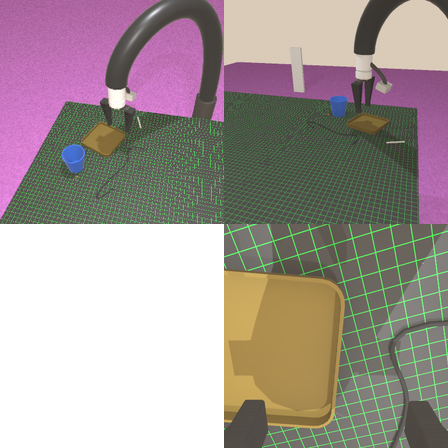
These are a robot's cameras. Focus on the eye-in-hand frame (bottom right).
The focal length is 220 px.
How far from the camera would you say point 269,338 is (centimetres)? 19.1 cm, roughly.
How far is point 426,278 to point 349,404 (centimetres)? approx 13.3 cm
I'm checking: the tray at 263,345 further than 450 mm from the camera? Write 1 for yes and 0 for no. 0
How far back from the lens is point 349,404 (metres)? 0.218 m or so.
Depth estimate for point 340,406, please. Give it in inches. Roughly 8.6 in.
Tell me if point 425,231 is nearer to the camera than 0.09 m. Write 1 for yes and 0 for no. 0
